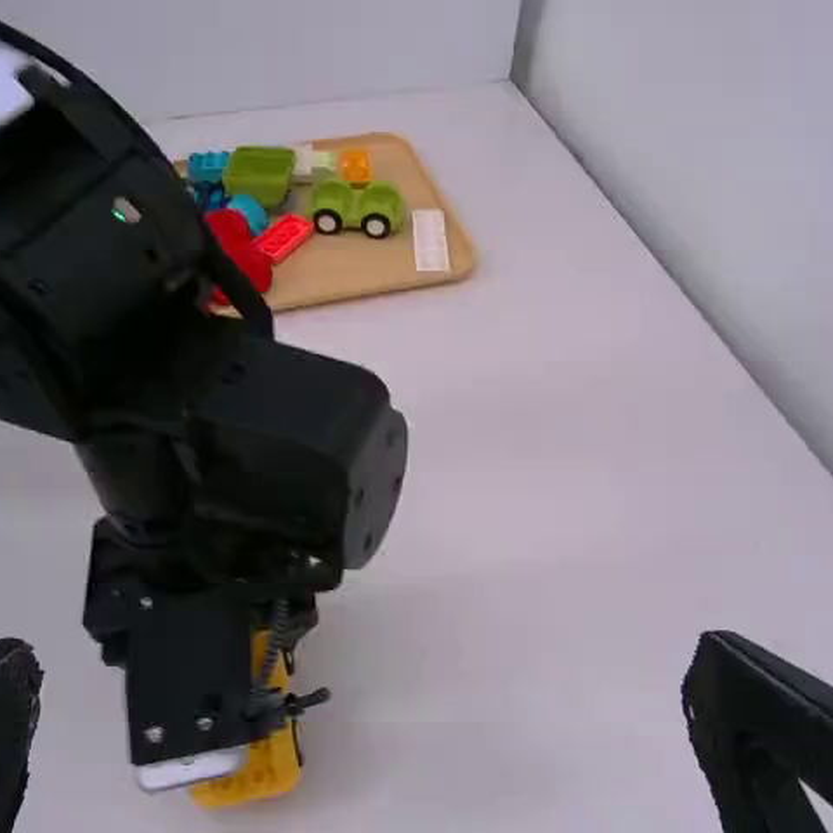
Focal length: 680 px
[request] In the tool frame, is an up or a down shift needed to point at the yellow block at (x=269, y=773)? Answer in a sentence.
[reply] It's down in the gripper's frame.
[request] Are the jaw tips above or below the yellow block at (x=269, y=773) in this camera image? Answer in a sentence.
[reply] The jaw tips appear above the yellow block at (x=269, y=773) in the camera image.
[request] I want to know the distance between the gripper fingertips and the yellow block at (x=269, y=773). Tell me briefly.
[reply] approx 28.3 cm
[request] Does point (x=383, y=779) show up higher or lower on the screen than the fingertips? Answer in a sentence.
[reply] Point (x=383, y=779) is lower in the picture.
